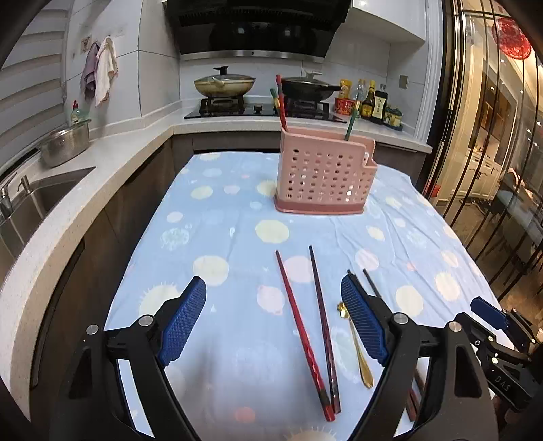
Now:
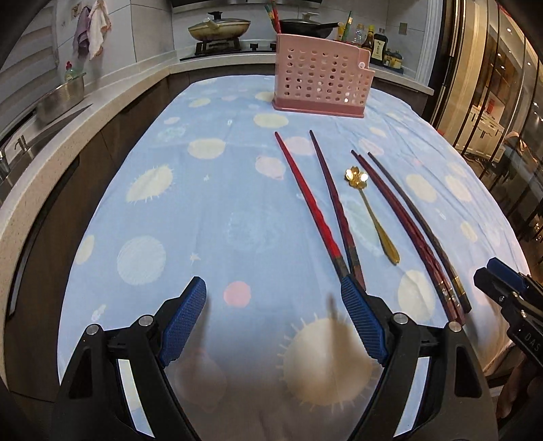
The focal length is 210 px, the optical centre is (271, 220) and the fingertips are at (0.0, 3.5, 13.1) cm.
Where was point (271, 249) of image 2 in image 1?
[270, 383]
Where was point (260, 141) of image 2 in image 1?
[262, 264]
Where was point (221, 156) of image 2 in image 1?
[225, 282]
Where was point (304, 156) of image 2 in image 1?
[302, 284]
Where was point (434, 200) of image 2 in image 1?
[419, 312]
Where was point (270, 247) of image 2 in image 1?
[270, 382]
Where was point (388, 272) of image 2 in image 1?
[362, 395]
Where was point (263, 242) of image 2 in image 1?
[264, 377]
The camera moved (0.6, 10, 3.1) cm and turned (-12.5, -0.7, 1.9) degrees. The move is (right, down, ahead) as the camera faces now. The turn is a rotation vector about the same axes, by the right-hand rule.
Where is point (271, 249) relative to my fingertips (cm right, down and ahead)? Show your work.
In image 1: (270, 383)
Lens distortion: too large to triangulate
Depth ≈ 16.1 cm
Right of the camera = (x − centre x) × depth / focal length = (271 − 271) × 16.1 / 210 = 0.0 cm
Down from the camera = (y − centre y) × depth / focal length = (249 − 220) × 16.1 / 210 = 2.2 cm
From the fingertips = (right, down, depth) − fingertips = (0.0, 2.2, 16.1) − (0.0, 3.5, 13.1) = (0.0, -1.3, 3.0) cm
Between the fingers? no
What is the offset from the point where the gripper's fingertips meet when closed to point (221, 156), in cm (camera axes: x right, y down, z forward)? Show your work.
In image 1: (225, 282)
Lens distortion: too large to triangulate
Depth ≈ 23.5 cm
Right of the camera ≈ -5.9 cm
Down from the camera ≈ -7.6 cm
From the fingertips = (right, down, depth) − fingertips = (-5.9, -7.6, 23.5) − (0.0, 3.5, 13.1) = (-5.9, -11.1, 10.4) cm
Between the fingers? no
